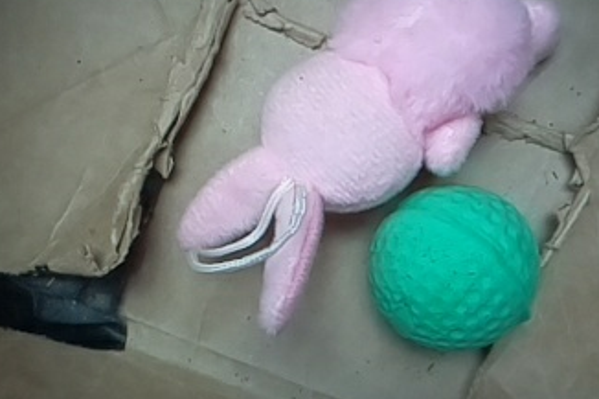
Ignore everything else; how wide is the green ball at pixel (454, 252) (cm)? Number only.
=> 3.8
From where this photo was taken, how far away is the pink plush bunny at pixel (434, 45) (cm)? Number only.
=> 12.2
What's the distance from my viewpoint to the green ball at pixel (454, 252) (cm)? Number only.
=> 13.0
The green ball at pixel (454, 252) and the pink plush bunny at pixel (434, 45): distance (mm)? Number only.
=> 43
